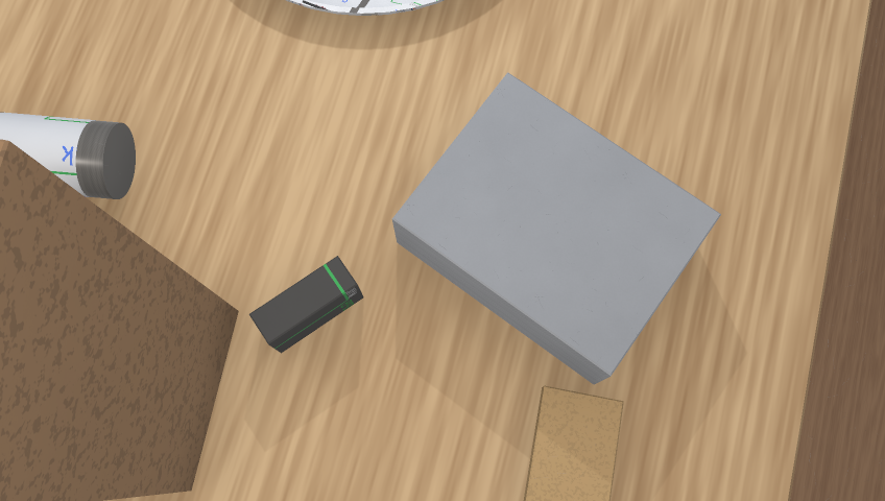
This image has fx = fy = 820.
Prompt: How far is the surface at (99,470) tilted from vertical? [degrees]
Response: 0°.

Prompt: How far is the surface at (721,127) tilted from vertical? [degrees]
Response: 90°.

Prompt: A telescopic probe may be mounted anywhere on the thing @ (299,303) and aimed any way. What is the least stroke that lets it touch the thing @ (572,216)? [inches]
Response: 1.3 inches.

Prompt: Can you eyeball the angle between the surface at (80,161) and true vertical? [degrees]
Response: 67°.

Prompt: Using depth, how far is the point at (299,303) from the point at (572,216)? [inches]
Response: 6.0 inches.

